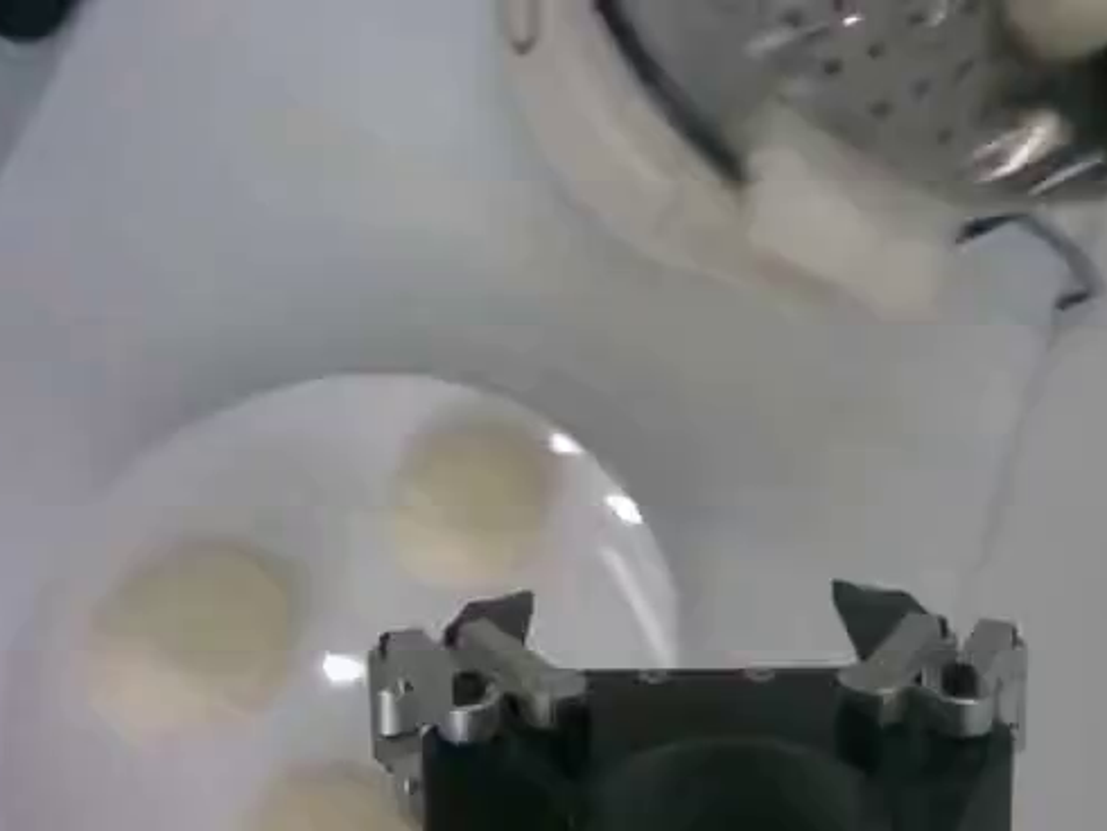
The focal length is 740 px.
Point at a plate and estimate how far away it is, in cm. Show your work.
Position in the image: (274, 477)
Endpoints: (224, 415), (369, 782)
Span in the image = √((369 - 224)² + (782 - 415)²) = 395 px
Physical span ≈ 19.5 cm
Distance from the camera = focal length · physical span / span in the image = 740 · 19.5 / 395 = 36.5 cm
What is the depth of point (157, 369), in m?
0.339
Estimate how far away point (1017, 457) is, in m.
0.528
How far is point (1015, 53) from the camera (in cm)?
33.2
